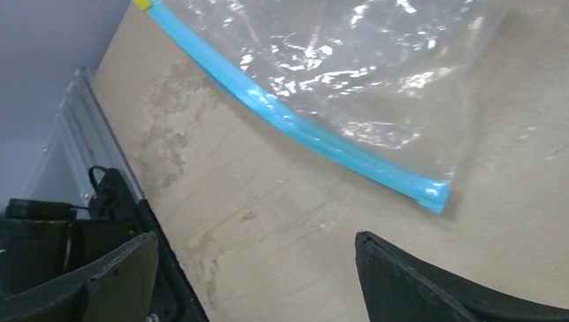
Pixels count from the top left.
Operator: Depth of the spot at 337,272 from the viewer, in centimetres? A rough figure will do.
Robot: Approximately 26 cm.
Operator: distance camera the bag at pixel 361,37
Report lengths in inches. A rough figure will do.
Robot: Around 11 in.
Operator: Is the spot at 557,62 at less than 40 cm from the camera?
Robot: Yes.
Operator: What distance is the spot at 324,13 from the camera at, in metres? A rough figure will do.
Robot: Depth: 0.30 m.
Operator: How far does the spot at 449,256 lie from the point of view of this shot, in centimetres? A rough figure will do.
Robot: Depth: 22 cm.
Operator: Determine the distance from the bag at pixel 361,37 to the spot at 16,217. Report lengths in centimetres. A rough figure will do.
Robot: I get 30 cm.
